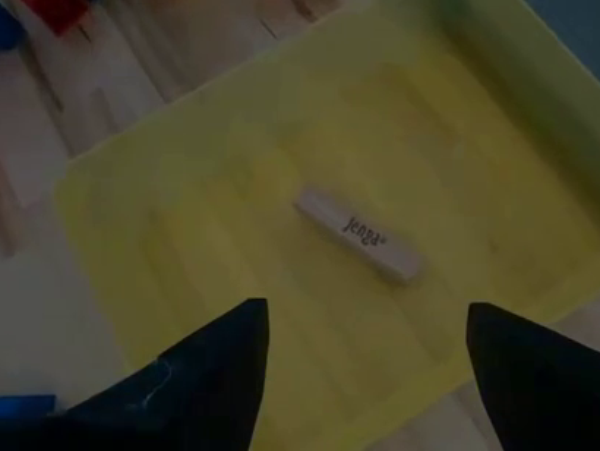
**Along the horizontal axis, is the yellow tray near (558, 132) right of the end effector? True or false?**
True.

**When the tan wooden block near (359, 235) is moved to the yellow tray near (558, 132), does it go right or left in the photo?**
right

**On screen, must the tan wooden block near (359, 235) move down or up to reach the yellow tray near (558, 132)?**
up

